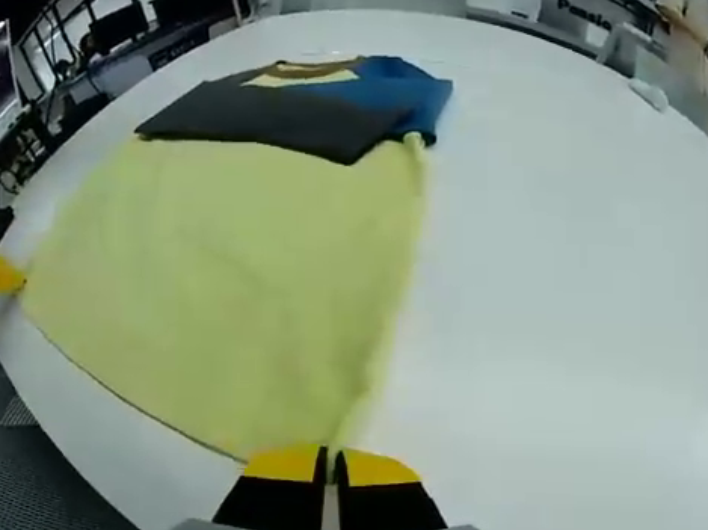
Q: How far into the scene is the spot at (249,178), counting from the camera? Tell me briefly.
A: It's about 22.3 centimeters away.
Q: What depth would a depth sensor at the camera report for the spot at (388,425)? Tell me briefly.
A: Approximately 12.1 centimeters.
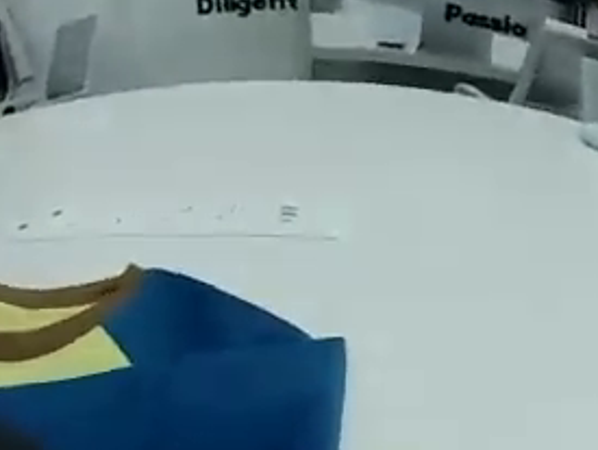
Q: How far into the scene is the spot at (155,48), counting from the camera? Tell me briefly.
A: It's about 235.4 centimeters away.
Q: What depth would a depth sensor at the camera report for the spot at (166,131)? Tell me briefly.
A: Approximately 57.7 centimeters.
